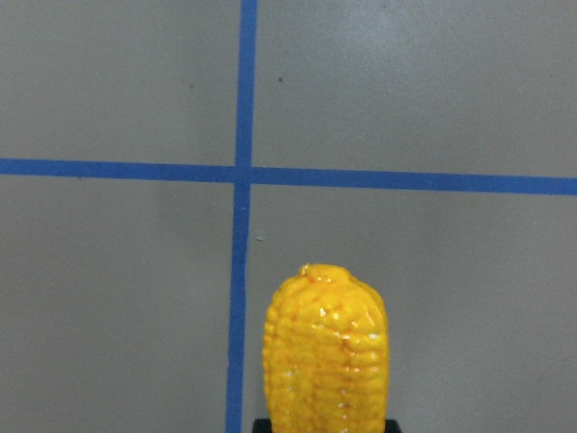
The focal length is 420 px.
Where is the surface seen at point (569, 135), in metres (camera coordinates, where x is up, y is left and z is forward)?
(0.046, -0.162, 0.240)

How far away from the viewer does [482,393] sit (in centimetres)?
24.7

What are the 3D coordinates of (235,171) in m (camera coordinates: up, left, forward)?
(0.026, 0.032, 0.253)

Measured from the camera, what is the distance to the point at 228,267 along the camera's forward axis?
255 millimetres

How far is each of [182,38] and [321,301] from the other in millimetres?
187

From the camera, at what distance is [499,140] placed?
0.795 ft

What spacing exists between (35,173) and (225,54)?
14.1 cm

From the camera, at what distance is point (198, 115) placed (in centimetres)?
25.4

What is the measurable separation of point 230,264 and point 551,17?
9.33 inches

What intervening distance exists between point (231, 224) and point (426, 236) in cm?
11.7

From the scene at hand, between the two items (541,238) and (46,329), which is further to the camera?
(46,329)

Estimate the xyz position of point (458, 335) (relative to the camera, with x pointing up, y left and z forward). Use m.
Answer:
(-0.071, -0.101, 0.247)

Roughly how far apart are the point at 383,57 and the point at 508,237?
0.13 meters

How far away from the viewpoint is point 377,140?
247mm

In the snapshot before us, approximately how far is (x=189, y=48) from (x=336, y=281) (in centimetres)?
17.5

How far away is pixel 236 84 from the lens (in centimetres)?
25.2

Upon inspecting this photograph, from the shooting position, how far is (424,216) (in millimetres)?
246

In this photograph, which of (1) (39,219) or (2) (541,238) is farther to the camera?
(1) (39,219)

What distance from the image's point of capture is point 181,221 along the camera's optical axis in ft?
0.84

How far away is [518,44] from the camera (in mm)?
240
